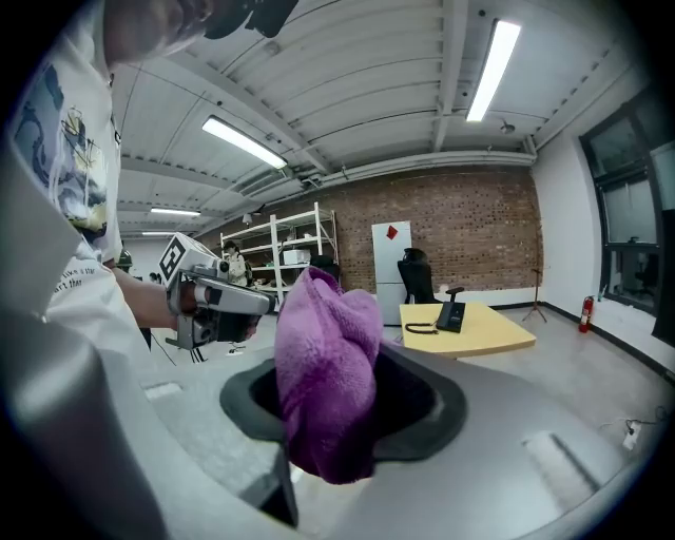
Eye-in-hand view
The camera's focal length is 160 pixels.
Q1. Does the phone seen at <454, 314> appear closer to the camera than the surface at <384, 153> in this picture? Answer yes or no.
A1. Yes

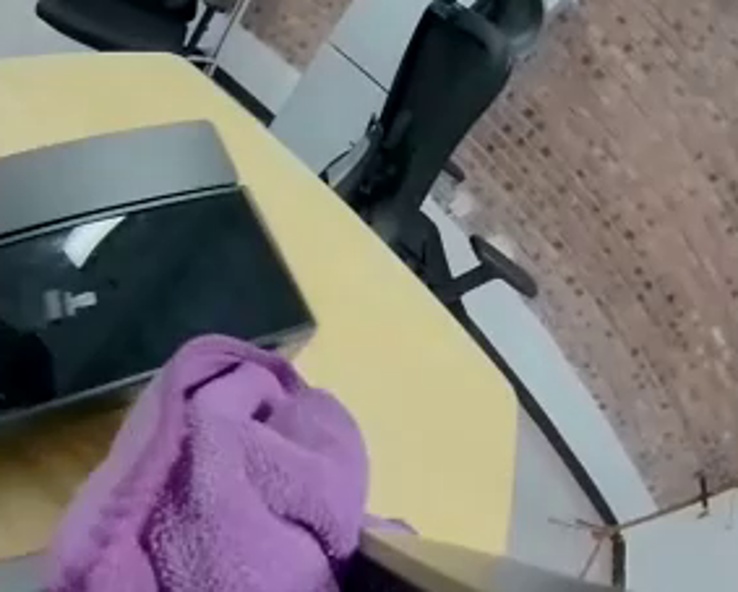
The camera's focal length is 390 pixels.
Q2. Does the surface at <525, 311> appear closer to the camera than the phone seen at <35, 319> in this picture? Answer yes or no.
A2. No

